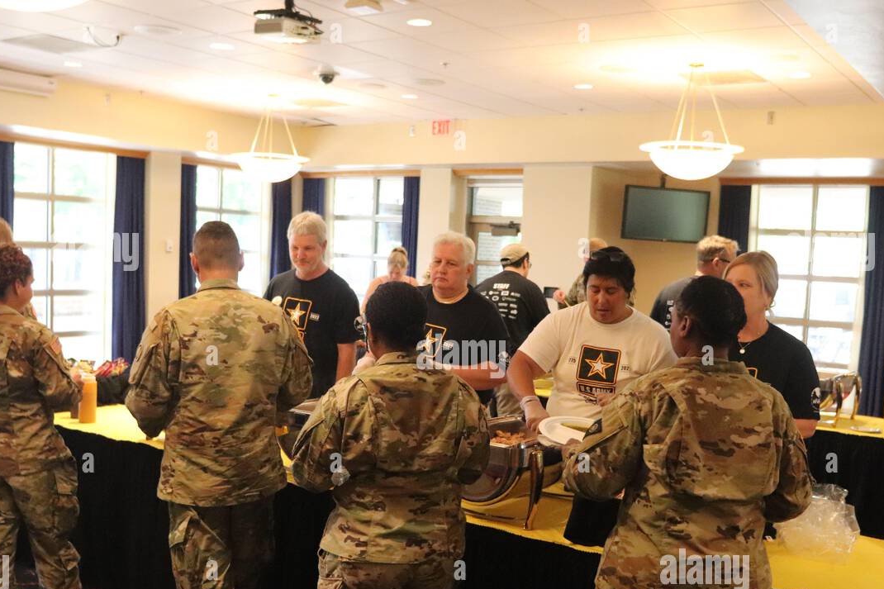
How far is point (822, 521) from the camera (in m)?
2.512
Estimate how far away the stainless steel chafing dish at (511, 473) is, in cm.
262.5
